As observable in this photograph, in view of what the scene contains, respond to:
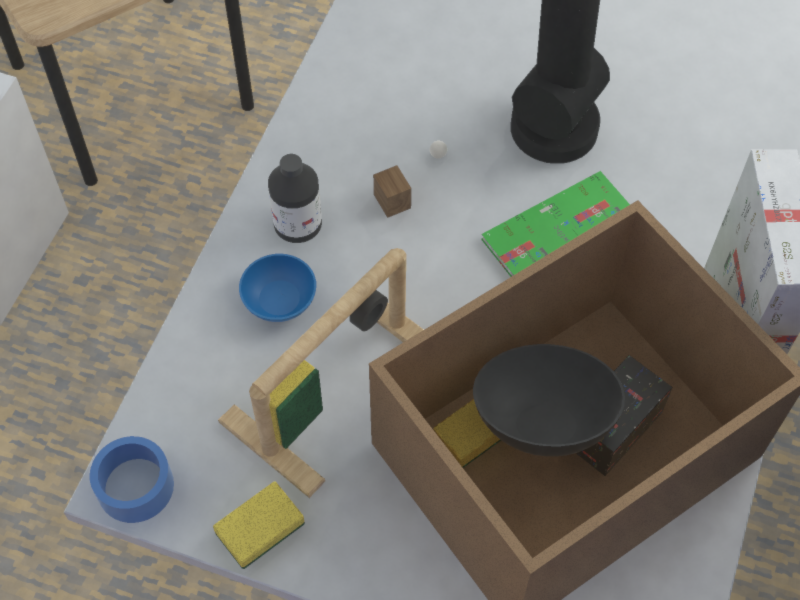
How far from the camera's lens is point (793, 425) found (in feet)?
7.861

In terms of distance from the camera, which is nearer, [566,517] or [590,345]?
[566,517]

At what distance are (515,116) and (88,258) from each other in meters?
1.102

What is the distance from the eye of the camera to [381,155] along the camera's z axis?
6.103 ft

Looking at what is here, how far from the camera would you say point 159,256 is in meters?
2.585

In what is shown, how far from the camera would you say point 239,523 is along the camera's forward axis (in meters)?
1.541

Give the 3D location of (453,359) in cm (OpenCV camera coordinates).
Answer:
(6.6, 7.3, 154.5)

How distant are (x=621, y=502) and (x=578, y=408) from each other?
228 mm

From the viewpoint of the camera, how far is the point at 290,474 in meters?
1.588

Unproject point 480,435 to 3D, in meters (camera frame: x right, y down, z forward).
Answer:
(0.101, 0.170, 1.586)

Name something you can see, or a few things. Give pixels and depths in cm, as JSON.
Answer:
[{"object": "bowl", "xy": [548, 399], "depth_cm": 157.6}]

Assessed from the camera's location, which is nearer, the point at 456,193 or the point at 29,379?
the point at 456,193

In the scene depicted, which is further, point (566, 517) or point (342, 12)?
point (342, 12)

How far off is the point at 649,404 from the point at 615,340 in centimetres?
15.3

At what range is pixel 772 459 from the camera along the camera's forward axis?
7.743ft

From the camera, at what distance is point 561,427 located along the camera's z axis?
5.047ft

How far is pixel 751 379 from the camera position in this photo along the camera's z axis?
1.514 meters

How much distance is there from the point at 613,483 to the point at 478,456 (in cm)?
17.3
